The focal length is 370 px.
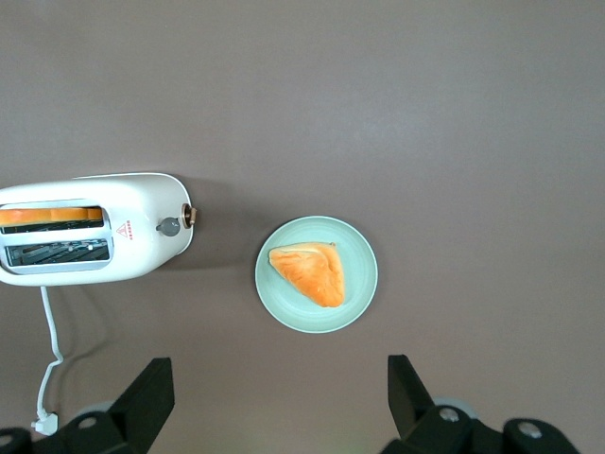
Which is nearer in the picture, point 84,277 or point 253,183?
point 84,277

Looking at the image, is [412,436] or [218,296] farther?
[218,296]

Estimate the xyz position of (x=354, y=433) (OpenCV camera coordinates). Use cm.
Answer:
(9.0, 38.3, 67.2)

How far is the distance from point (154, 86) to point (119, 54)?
70 millimetres

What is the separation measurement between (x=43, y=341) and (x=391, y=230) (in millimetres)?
641

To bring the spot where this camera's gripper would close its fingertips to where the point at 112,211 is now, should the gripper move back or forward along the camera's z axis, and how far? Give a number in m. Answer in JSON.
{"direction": "forward", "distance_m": 0.281}

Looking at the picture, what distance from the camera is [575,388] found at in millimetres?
657

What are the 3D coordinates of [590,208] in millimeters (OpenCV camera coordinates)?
(473, -32, 601)

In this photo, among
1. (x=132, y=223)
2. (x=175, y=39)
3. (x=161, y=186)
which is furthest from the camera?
(x=175, y=39)

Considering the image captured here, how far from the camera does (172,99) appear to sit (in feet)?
1.87

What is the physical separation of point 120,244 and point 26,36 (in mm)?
390

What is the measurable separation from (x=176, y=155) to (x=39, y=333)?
404 mm

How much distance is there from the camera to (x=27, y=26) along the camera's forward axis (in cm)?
55.2

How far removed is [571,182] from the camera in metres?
0.59

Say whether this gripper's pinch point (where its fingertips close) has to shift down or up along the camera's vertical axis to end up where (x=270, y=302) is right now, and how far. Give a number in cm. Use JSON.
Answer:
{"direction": "down", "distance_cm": 7.2}

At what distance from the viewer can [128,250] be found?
44.4cm

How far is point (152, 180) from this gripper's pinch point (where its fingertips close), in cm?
43.9

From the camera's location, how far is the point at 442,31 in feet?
1.82

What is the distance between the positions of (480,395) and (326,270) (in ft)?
1.25

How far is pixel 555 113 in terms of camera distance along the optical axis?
0.57 meters

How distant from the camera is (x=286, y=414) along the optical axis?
2.183 feet

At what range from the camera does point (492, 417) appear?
0.67 m

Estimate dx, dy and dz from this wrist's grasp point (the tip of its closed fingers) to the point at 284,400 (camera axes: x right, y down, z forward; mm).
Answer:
(-31, 261, 506)

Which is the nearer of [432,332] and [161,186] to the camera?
[161,186]

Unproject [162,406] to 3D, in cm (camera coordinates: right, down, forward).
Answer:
(-5.2, 6.4, 13.0)

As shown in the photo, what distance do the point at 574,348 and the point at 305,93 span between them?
0.65 m

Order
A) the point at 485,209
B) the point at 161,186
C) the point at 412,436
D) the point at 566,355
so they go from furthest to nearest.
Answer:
the point at 566,355 > the point at 485,209 > the point at 161,186 > the point at 412,436
